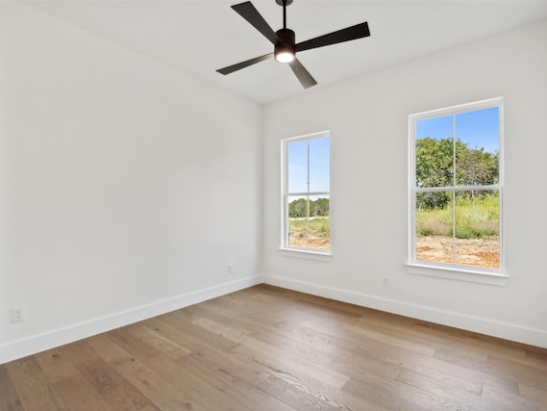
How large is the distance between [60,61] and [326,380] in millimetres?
3458

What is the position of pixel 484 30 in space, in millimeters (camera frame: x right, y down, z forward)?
(1953, -1623, 2853)

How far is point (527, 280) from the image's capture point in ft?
9.12

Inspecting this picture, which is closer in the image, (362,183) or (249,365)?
(249,365)

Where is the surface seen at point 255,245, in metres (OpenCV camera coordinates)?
(-0.29, 0.63, 4.69)

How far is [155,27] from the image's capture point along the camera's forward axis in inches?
110

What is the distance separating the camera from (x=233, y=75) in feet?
12.4

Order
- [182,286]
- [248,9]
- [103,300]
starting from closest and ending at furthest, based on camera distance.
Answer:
[248,9] → [103,300] → [182,286]

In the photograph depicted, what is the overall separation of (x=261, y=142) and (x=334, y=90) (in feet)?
4.57

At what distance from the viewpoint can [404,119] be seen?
3.45 meters

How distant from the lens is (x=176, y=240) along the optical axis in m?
3.58

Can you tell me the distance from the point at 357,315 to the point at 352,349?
0.85 metres

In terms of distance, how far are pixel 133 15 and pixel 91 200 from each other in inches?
67.4

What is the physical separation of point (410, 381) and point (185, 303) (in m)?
2.53

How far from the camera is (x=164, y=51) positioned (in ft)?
10.5

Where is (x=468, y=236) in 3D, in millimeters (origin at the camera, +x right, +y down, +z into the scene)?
(1993, 316, 3138)

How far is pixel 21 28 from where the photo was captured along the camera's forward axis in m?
2.46

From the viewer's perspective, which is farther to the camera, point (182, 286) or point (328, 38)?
point (182, 286)

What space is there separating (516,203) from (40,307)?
4.32 metres

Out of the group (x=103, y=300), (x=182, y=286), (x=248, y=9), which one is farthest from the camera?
(x=182, y=286)

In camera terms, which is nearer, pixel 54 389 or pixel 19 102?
pixel 54 389

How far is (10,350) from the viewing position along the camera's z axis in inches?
93.4

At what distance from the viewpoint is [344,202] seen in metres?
3.90
